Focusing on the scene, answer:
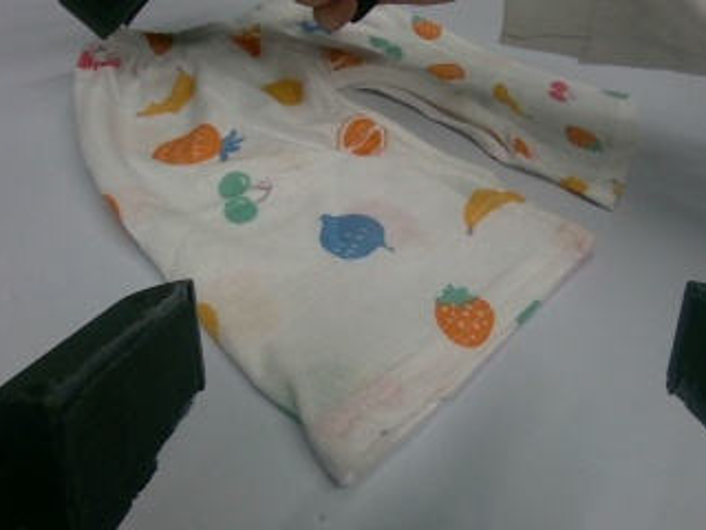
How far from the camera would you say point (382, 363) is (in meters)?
0.164

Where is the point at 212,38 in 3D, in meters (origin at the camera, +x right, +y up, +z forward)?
(-0.087, 0.142, 0.308)

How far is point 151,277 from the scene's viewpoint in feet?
0.601

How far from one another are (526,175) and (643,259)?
0.076 m

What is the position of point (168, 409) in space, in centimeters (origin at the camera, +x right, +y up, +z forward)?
(-2.8, -2.2, 7.4)

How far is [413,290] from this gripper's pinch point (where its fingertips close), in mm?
78

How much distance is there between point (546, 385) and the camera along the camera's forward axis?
0.551ft

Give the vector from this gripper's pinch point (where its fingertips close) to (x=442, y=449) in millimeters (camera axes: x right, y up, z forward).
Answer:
(9, -50, 36)

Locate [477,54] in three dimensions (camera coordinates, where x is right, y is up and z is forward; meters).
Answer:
(0.098, 0.165, 0.368)

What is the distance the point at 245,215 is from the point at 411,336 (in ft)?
0.294

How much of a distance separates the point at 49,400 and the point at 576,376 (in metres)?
0.168

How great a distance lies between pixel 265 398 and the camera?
154 millimetres

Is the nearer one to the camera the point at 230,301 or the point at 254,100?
the point at 230,301

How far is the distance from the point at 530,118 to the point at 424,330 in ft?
0.651

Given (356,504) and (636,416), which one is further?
(636,416)

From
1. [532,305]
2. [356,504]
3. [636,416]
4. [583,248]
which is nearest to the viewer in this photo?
[356,504]

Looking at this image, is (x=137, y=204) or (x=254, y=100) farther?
(x=254, y=100)

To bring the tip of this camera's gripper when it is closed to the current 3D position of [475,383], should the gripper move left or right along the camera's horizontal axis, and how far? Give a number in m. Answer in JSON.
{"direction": "right", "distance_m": 0.024}

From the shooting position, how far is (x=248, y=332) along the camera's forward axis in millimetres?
169

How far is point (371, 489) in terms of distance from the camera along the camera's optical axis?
13.8 centimetres

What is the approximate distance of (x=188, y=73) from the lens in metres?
0.278

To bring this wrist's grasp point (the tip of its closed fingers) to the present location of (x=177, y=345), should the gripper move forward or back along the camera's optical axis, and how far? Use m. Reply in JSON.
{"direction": "back", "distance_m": 0.036}

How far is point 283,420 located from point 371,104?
20.7cm

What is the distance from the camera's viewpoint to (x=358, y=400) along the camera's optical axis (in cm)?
15.0

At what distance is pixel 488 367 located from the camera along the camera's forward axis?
6.72 inches

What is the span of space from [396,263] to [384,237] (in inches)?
0.64

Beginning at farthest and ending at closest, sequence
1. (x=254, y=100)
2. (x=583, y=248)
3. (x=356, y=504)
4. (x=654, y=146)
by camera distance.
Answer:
(x=654, y=146) → (x=254, y=100) → (x=583, y=248) → (x=356, y=504)
